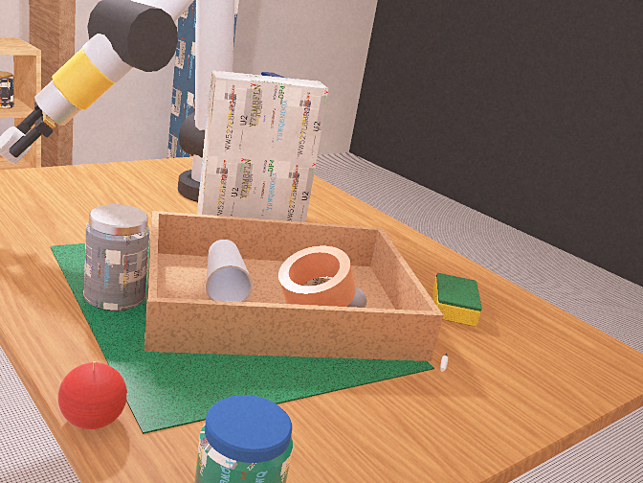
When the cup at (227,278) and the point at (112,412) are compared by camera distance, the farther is the cup at (227,278).
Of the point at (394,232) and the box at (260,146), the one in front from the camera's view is the box at (260,146).
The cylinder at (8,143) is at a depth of 104 cm.
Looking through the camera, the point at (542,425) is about 90 cm away.
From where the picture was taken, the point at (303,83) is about 115 cm away.
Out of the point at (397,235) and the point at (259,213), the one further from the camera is the point at (397,235).
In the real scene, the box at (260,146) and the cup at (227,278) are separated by 24 cm, point to point.
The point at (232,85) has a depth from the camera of 110 cm.
